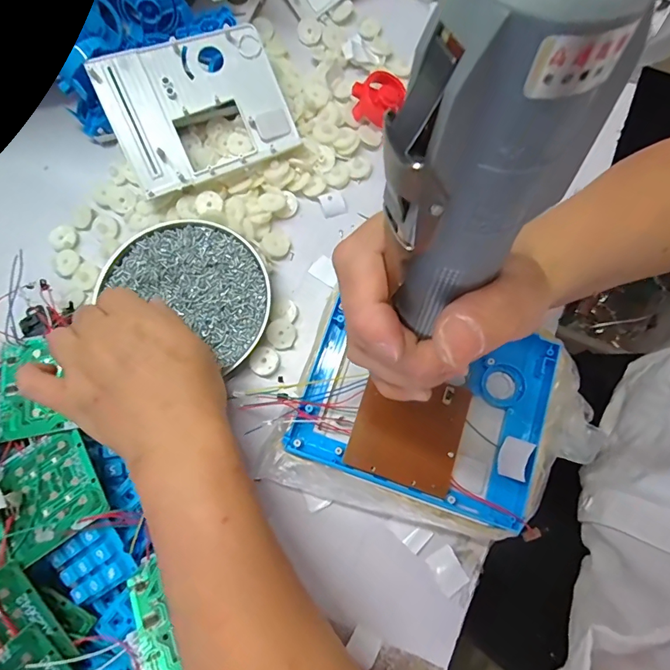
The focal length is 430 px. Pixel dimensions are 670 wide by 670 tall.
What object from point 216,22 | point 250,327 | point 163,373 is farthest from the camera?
point 216,22

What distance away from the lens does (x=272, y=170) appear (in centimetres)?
37.1

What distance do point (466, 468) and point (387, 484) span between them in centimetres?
6.1

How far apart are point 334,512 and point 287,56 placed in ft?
1.383

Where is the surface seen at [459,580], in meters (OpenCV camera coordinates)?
(0.089, 0.176, 0.305)

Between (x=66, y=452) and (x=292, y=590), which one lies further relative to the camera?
(x=66, y=452)

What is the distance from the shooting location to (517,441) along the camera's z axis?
293 millimetres

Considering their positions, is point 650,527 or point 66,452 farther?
point 66,452

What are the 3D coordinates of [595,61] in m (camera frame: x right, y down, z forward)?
(0.047, -0.049, 0.076)

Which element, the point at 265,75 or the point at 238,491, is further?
the point at 265,75

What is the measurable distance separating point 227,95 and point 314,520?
35.4 cm

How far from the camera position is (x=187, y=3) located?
1.251 feet

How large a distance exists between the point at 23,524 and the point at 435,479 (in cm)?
26.7

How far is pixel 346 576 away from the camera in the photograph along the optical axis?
0.307 m

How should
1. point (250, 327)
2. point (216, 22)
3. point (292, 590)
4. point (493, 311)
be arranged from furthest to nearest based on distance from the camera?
point (216, 22) → point (250, 327) → point (292, 590) → point (493, 311)

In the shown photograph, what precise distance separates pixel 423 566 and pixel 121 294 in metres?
0.284

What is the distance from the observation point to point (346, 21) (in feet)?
1.411

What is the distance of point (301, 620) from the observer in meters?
0.206

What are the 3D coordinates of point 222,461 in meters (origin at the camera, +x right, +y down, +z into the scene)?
(-0.060, 0.067, 0.225)

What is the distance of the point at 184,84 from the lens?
1.173ft

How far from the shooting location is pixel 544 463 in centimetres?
28.9

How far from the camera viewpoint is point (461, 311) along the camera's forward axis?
137 millimetres

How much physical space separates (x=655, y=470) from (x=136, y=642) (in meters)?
0.339
